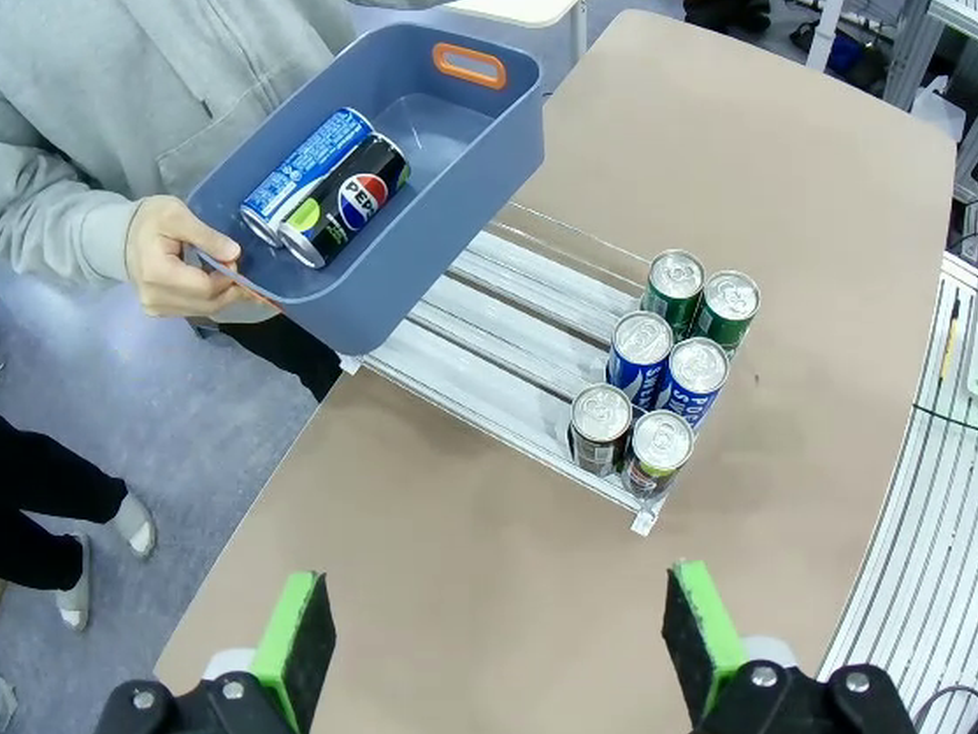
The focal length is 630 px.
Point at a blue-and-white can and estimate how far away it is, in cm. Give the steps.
Position in the image: (643, 334)
Edge pixels: (611, 352), (666, 365)
Apparent span = √((666 - 611)² + (365 - 352)²) = 57 px
Physical span ≈ 4.8 cm
Depth = focal length × physical span / apparent span = 630 × 4.8 / 57 = 53.1 cm
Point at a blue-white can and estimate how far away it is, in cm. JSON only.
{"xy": [346, 130], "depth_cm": 50.0}
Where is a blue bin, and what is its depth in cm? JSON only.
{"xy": [455, 97], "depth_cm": 55.9}
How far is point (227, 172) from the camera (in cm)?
47.2
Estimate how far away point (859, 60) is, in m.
1.915
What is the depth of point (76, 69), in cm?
39.9
